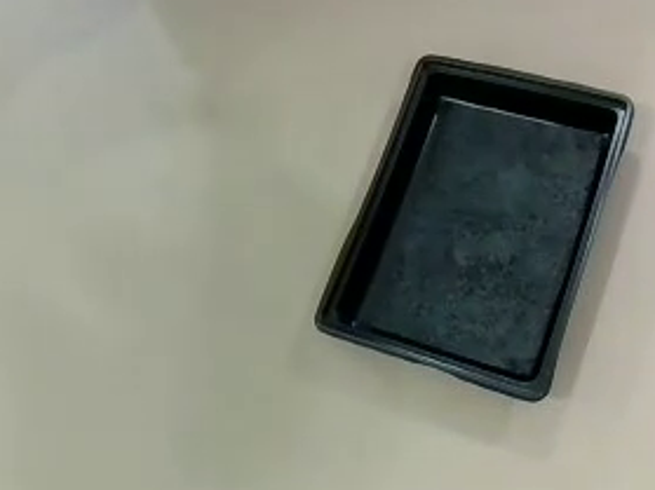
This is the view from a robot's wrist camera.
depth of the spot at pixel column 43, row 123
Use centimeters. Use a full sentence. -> Along the camera's viewing axis, the spot at pixel column 43, row 123 is 64.6 cm out.
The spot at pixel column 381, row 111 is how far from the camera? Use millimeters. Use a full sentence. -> The spot at pixel column 381, row 111 has a depth from the camera of 560 mm.
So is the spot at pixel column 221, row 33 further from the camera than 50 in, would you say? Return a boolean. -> false
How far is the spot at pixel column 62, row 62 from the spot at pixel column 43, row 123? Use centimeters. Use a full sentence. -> The 3D distance between the spot at pixel column 62, row 62 and the spot at pixel column 43, row 123 comes to 5.9 cm.
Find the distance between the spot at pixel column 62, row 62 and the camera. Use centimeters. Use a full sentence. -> The range from the camera to the spot at pixel column 62, row 62 is 66.7 cm.
